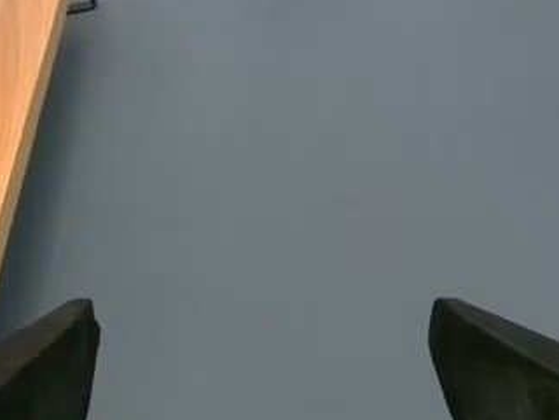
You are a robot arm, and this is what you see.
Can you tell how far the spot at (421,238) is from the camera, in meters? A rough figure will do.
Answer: About 0.30 meters from the camera.
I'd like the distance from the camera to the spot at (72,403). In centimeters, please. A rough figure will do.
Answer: The camera is 9 centimeters from the spot at (72,403).
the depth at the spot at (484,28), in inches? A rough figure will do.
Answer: 15 inches, roughly.
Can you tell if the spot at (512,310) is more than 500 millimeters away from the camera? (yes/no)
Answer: No
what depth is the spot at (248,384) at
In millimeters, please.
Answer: Estimated at 258 millimeters.
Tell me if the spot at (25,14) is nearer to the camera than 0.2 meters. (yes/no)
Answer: No
